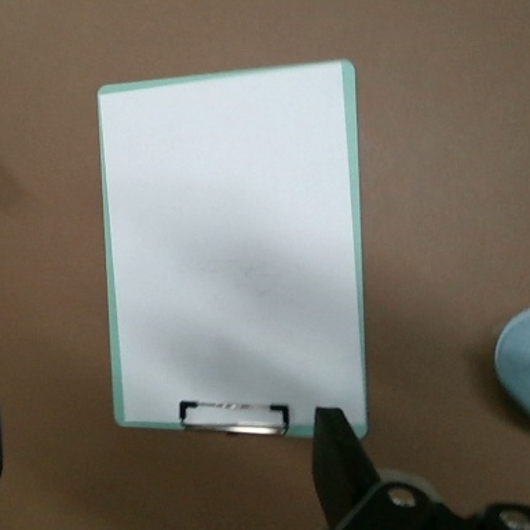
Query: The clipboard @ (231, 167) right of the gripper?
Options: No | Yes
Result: Yes
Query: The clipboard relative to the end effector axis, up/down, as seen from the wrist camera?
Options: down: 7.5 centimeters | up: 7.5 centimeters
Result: up: 7.5 centimeters
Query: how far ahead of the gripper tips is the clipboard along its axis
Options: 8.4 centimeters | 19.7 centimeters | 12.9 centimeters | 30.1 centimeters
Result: 30.1 centimeters
